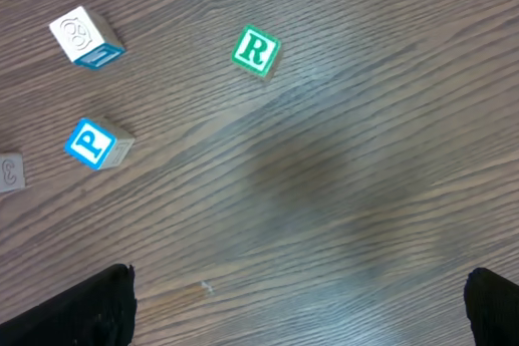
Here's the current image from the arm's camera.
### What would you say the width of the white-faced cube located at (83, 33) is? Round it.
My estimate is 4 cm.

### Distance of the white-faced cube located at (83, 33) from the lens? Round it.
Estimated at 23 cm.

